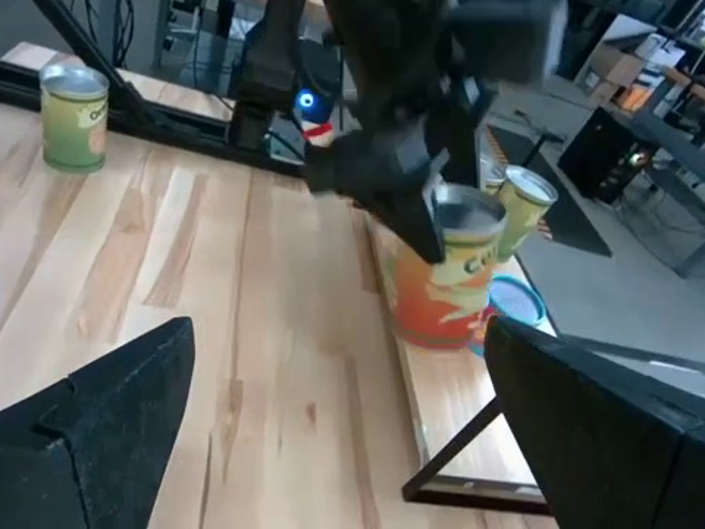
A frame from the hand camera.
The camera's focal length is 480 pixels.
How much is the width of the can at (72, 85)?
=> It measures about 6.4 centimetres.
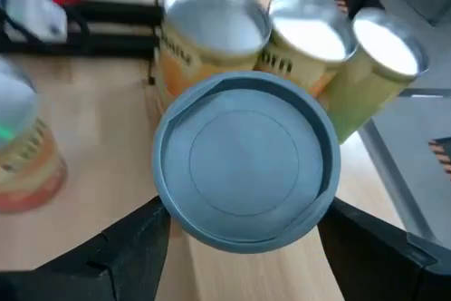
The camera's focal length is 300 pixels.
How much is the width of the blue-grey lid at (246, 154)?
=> It measures about 6.3 centimetres.
